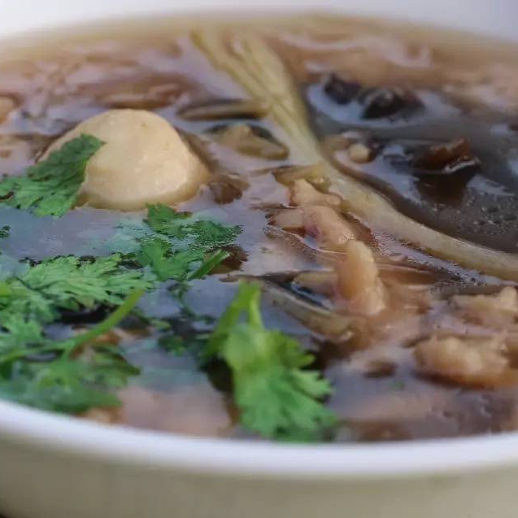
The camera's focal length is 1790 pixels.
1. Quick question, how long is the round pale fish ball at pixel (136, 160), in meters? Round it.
0.03 meters.
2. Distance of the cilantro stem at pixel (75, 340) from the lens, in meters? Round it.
0.26 meters.
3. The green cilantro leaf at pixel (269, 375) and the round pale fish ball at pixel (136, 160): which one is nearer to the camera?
The green cilantro leaf.
